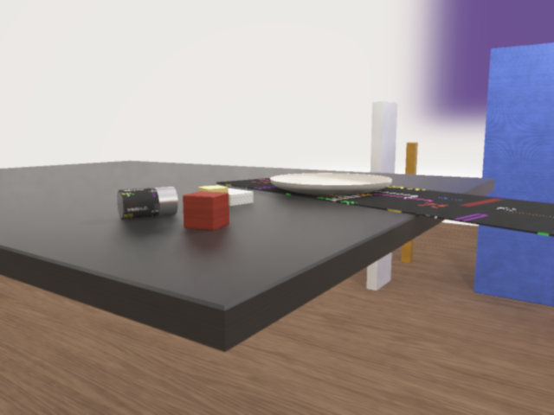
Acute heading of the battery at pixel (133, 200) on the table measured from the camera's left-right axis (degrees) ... 31
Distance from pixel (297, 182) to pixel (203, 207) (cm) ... 38
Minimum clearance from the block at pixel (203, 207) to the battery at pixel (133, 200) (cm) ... 5
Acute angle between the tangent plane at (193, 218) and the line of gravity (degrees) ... 0
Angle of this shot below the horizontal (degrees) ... 9
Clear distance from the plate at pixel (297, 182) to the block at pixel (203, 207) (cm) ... 21
